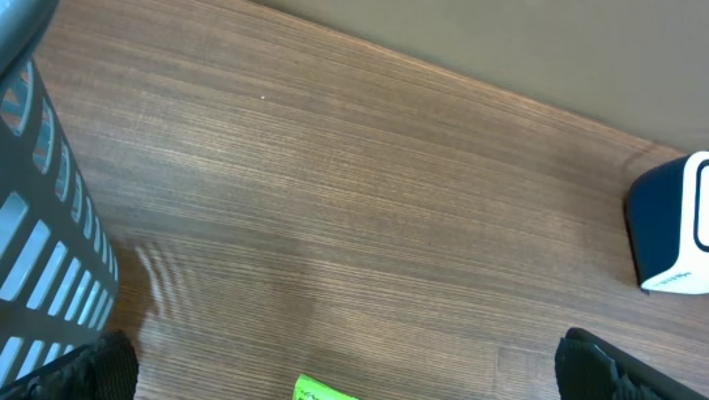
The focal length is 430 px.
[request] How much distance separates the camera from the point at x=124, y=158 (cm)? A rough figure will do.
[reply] Roughly 34 cm
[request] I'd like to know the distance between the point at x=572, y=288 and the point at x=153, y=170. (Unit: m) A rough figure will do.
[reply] Roughly 0.39 m
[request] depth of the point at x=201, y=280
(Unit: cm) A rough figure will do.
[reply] Roughly 32 cm
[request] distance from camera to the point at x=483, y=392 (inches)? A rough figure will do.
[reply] Roughly 14 in
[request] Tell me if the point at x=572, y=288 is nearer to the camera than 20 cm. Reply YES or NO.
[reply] NO
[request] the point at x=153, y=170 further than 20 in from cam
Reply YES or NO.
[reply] NO
